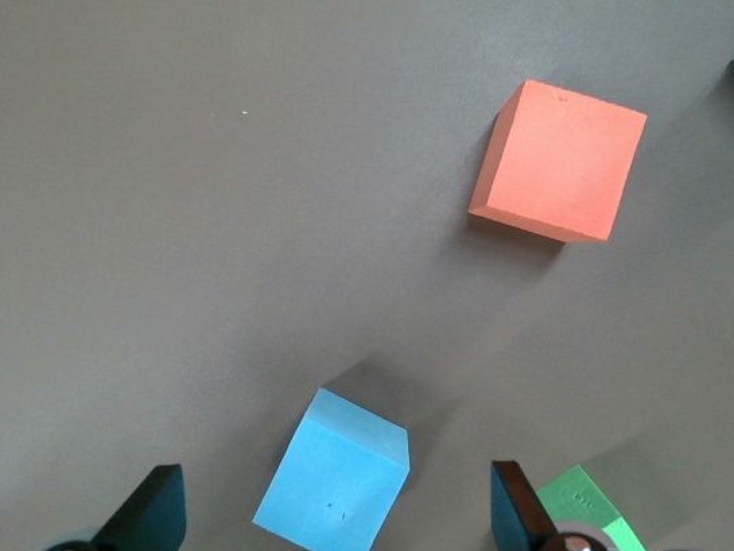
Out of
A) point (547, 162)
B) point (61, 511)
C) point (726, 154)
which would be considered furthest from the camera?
point (61, 511)

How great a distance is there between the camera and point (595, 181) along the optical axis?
0.790 ft

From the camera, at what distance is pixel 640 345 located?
30.1 cm

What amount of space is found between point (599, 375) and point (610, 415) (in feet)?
0.083

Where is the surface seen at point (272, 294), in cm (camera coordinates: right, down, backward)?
(-5.6, 1.1, -31.1)

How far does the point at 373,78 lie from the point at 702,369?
0.840ft

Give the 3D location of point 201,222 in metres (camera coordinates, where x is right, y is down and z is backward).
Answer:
(-0.099, -0.031, -0.312)

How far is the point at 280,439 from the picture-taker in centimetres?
31.6

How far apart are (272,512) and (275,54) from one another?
251 millimetres

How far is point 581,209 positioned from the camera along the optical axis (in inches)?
9.54

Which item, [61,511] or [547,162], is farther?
[61,511]

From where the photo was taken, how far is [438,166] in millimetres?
302

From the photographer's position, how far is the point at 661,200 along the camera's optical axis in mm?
296

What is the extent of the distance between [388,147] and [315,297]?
0.319ft

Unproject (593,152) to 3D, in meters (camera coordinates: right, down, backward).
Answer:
(0.105, -0.057, -0.240)

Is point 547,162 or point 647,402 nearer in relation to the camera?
point 547,162

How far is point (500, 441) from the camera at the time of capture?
0.308m

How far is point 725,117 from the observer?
29.2cm

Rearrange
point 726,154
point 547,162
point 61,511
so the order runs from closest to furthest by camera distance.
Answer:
point 547,162 → point 726,154 → point 61,511

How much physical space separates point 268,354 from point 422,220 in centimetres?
12.2

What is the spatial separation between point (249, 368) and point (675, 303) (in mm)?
253

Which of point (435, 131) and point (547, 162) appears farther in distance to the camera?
point (435, 131)

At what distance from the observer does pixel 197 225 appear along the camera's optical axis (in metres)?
0.312
